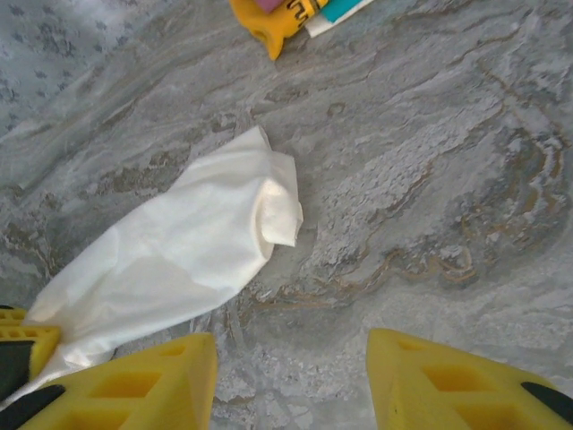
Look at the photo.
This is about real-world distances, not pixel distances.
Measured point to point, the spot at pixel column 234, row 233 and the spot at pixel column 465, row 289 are 0.14 m apart.
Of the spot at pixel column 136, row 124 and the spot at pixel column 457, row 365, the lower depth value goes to the spot at pixel column 457, row 365.
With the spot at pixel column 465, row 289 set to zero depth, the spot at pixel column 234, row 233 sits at 0.05 m.
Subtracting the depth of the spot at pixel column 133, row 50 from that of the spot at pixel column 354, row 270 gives -0.20 m.
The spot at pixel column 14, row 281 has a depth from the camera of 0.37 m.
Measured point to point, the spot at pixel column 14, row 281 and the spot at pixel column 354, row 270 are 0.37 m apart.
